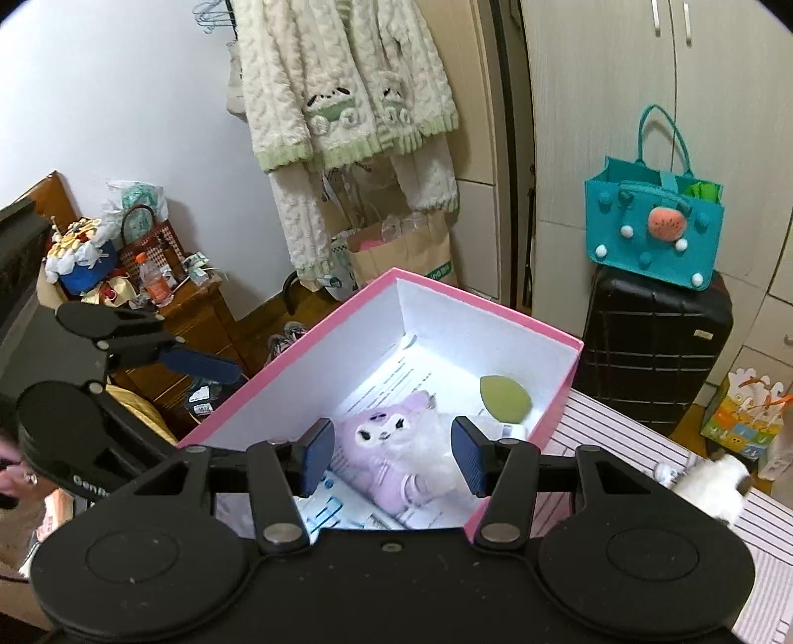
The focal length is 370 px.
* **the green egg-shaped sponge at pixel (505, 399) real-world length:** 6 cm
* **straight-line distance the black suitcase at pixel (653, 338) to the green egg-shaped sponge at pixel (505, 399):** 59 cm
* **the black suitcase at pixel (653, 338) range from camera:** 67 cm
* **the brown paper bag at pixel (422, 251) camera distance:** 111 cm
